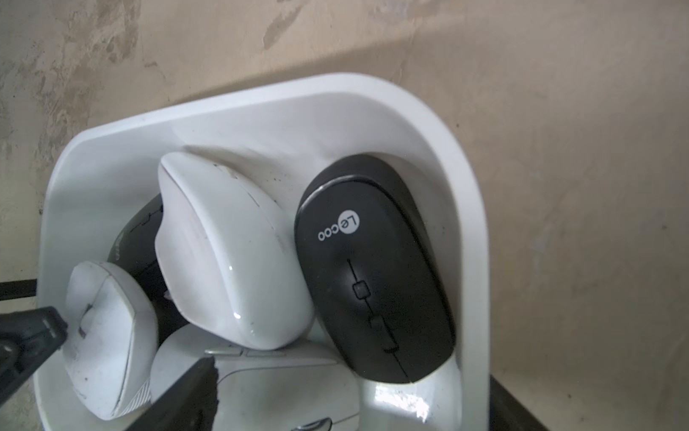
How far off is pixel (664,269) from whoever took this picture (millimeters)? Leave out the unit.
111
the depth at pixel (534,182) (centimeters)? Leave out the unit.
12.8
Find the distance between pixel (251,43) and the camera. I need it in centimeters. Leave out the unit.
19.6
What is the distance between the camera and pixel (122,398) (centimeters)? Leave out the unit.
14.2
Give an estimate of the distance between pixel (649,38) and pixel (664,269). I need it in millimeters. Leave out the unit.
83
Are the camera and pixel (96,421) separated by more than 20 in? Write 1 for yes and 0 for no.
0
